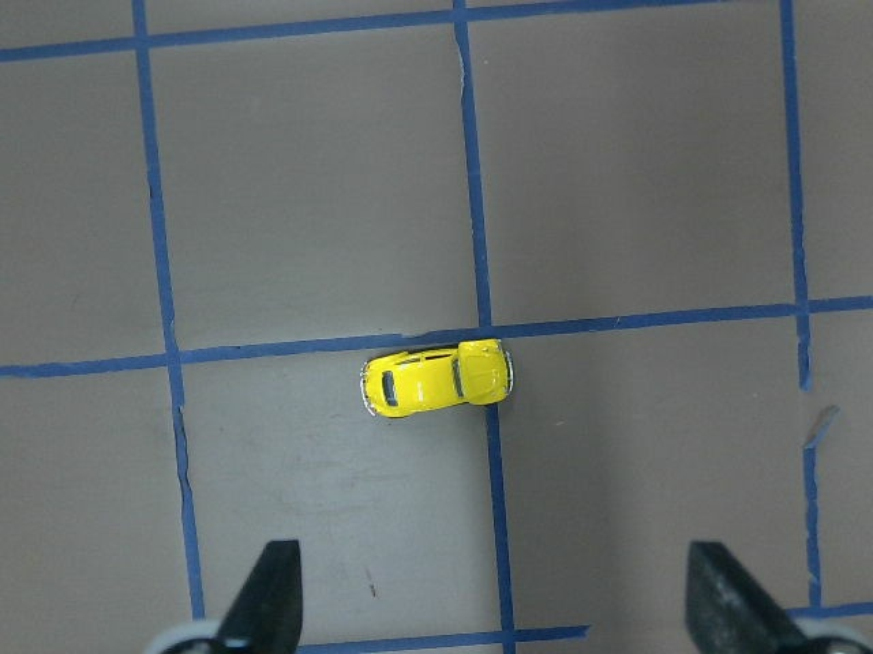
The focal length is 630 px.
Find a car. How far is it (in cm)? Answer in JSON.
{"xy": [437, 379], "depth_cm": 44.4}
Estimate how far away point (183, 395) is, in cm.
48.6
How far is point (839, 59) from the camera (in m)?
0.468
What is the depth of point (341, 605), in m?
0.494
